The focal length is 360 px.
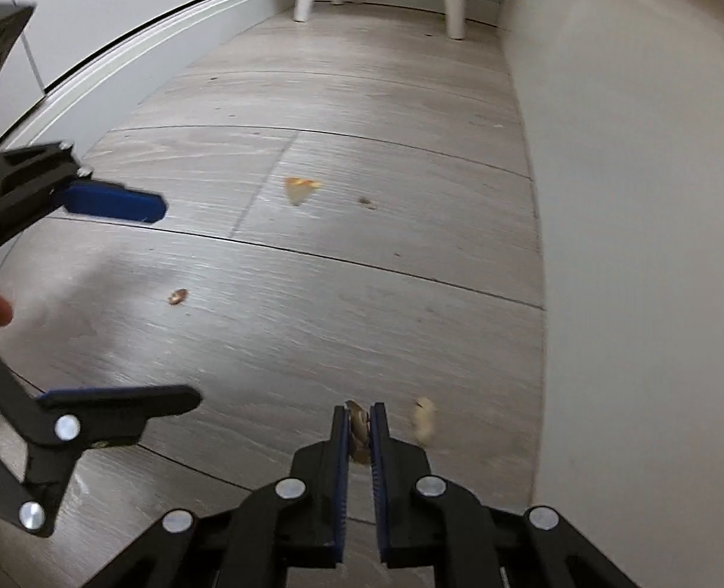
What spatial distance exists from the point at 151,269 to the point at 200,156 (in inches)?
6.15

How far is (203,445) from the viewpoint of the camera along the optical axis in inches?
7.78

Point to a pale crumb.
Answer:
(424, 419)

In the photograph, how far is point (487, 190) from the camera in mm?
338

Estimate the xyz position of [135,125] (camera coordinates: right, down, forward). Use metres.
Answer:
(-0.317, -0.250, 0.399)

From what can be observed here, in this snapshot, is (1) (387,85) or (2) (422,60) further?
(2) (422,60)

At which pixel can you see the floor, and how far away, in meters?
[360,307], 0.257 meters

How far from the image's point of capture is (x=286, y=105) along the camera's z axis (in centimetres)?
41.5

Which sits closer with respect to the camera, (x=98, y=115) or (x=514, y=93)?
(x=98, y=115)

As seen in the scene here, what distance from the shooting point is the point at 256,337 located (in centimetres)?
24.1

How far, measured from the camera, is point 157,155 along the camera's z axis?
357 millimetres

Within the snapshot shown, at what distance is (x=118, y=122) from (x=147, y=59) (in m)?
0.12

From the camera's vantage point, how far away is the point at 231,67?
499 mm

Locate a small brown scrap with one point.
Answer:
(357, 420)

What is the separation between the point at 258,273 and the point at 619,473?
283 millimetres

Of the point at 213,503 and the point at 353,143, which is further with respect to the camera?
the point at 353,143

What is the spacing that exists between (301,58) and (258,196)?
37.5cm

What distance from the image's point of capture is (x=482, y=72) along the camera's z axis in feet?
1.73

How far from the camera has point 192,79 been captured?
477 millimetres

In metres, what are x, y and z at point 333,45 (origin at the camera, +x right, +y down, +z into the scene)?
(-0.052, -0.469, 0.560)

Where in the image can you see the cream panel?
[684,235]
